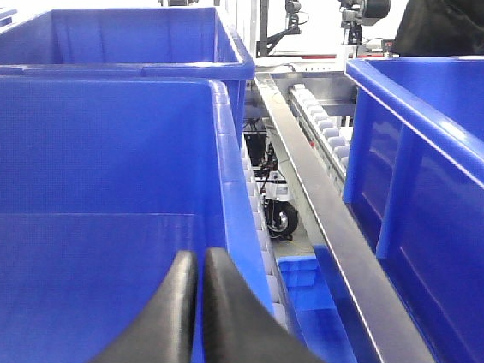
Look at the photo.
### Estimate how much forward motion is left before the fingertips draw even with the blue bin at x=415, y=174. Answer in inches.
8.7 in

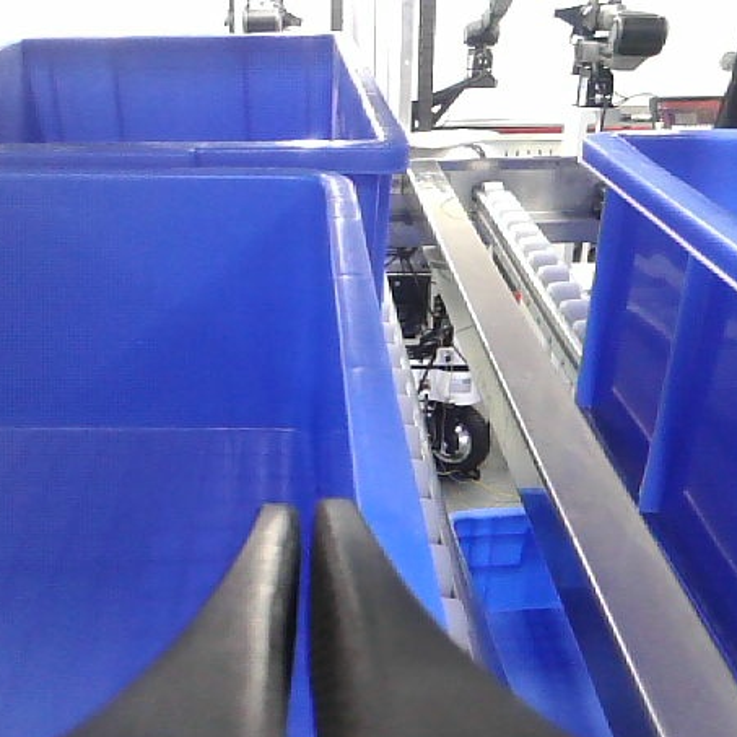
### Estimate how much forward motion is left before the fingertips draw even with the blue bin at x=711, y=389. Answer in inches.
8.7 in

